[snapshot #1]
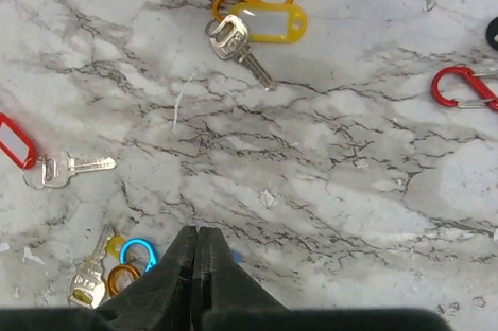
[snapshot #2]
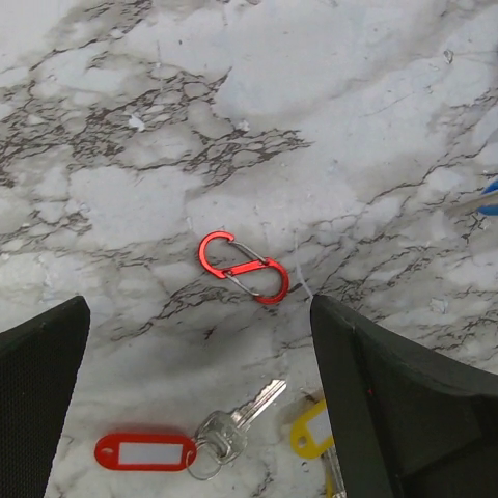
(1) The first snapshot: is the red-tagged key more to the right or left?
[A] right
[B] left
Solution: [B] left
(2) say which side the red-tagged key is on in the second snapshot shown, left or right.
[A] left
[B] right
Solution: [A] left
